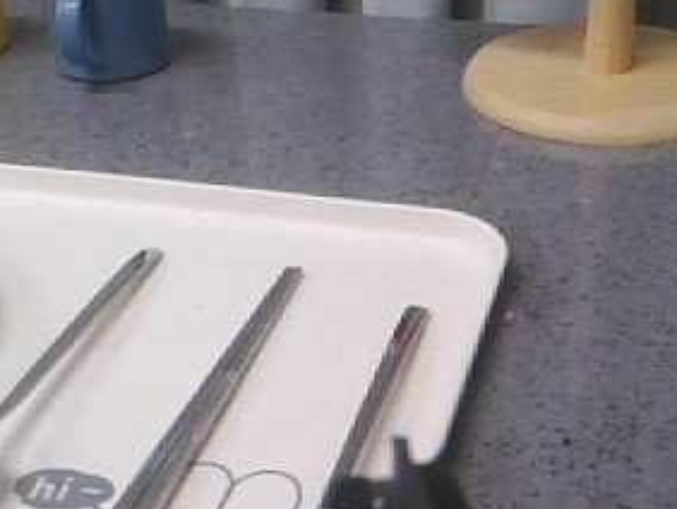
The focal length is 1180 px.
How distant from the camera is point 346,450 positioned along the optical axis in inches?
14.71

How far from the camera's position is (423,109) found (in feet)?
2.019

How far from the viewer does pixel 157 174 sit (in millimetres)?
560

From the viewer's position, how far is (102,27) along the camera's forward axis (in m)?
0.647

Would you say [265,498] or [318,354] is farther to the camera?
[318,354]

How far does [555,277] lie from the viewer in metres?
0.464

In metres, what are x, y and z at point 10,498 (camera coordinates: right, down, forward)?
(-0.099, 0.074, 0.365)

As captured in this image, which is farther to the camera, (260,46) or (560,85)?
(260,46)

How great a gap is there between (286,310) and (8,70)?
1.038ft

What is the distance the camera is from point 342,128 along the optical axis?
598mm

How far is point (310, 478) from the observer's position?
1.204 feet

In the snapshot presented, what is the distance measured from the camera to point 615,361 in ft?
1.358

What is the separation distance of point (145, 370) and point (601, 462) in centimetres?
16.0

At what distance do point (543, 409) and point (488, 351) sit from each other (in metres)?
0.037

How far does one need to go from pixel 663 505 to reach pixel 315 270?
176 millimetres

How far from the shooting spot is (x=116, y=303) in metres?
0.459

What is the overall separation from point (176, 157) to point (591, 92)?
21.1 centimetres

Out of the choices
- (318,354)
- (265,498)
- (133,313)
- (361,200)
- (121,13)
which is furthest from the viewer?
(121,13)

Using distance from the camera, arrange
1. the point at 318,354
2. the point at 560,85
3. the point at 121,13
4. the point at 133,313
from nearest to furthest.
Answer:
the point at 318,354, the point at 133,313, the point at 560,85, the point at 121,13

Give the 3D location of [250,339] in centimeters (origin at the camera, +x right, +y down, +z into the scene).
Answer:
(-3.2, 3.1, 43.1)

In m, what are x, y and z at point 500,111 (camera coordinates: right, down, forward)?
(0.082, -0.072, 0.593)

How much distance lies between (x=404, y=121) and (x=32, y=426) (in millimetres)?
275
